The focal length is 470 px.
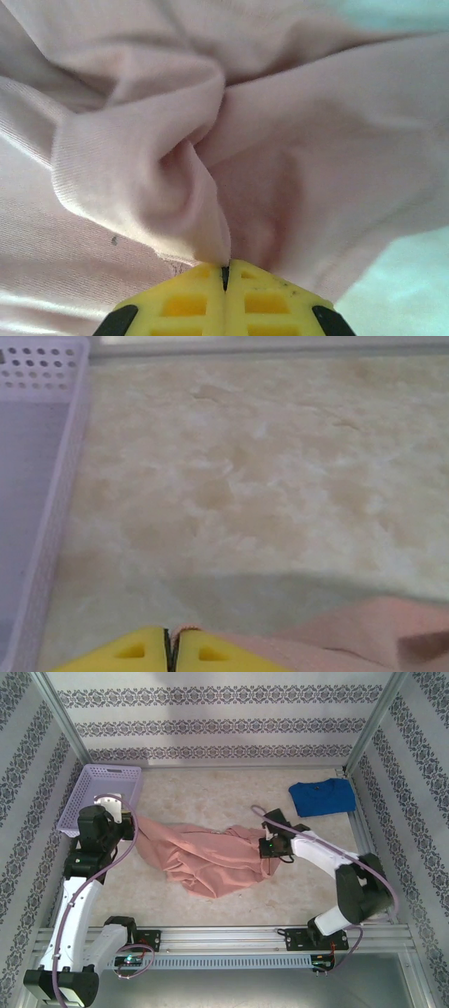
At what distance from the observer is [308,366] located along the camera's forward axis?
1.915ft

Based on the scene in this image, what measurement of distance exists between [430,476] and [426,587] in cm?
12.8

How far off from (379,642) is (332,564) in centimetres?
7.5

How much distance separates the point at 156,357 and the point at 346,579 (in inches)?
13.46

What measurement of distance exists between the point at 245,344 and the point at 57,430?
0.862 feet

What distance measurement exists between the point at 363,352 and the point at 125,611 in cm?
43.9

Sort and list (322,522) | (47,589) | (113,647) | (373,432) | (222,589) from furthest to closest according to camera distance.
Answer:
(373,432) > (322,522) > (222,589) > (47,589) > (113,647)

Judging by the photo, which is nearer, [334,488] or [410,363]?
[334,488]

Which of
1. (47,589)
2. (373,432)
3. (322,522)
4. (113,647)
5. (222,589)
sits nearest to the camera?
(113,647)

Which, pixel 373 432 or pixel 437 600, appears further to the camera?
pixel 373 432

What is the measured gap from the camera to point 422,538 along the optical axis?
0.456 meters

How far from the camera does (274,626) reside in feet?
1.286

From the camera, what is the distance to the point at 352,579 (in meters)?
0.424

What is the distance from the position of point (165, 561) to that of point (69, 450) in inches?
5.04

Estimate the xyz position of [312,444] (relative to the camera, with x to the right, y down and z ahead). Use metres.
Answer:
(0.092, -0.063, 0.511)

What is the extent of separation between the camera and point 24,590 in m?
0.303

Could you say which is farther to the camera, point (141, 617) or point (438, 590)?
point (438, 590)

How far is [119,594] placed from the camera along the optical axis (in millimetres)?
393

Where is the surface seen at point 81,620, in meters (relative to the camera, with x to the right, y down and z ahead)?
(-0.116, 0.095, 0.376)

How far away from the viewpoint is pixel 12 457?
457mm

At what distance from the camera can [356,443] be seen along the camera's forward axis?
0.516 m

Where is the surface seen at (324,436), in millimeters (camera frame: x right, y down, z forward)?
(106, -73, 518)

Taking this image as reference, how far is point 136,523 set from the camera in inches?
17.06
